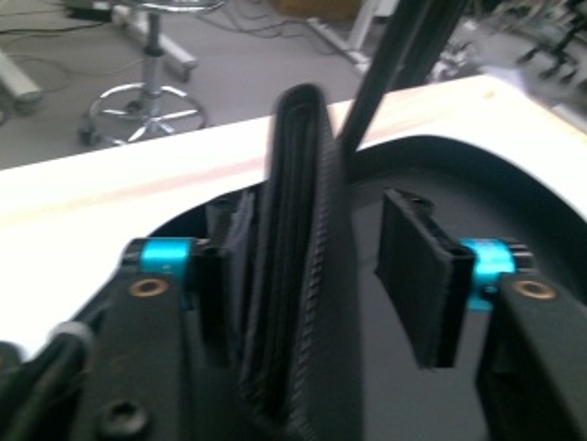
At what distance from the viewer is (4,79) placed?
1.14m

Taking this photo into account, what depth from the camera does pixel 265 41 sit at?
194.7cm

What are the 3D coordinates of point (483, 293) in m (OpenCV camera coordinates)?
(0.037, 0.014, 0.080)

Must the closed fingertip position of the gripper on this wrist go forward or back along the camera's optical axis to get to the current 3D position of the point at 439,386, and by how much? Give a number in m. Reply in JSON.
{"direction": "forward", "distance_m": 0.065}

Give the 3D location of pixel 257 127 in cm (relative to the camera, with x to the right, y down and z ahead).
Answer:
(-2.7, -6.9, 29.7)

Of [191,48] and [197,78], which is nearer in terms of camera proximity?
[197,78]

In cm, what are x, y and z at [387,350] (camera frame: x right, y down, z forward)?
(4.3, 6.0, 18.5)

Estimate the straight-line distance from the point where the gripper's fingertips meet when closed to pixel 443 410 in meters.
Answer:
0.11

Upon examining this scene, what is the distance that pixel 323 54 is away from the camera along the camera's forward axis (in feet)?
6.68

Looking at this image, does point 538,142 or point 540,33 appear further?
point 540,33

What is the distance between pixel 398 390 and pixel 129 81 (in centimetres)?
147.6

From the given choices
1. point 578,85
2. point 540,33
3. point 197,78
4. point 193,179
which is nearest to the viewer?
point 193,179

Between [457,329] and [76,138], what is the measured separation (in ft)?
4.11

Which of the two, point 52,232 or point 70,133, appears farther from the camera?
point 70,133

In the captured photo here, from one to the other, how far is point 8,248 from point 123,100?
121.7cm

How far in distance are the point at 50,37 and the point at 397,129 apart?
5.249 feet

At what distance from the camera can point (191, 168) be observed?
0.25 metres

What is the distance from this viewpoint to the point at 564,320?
0.06m

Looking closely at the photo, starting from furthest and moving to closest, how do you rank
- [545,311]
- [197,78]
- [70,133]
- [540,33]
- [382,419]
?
1. [540,33]
2. [197,78]
3. [70,133]
4. [382,419]
5. [545,311]

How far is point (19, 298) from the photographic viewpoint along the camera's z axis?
0.15m

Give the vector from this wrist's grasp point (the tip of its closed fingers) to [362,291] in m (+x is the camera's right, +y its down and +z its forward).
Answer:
(0.028, 0.028, 0.090)

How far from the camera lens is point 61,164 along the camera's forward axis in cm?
21.4

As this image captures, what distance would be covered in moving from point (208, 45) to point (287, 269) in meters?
1.88

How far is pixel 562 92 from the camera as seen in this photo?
2771 millimetres

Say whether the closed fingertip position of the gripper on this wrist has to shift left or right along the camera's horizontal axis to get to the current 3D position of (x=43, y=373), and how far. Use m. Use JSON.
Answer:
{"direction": "left", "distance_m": 0.045}

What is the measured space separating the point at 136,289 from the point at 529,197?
27.9cm

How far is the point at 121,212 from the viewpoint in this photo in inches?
7.93
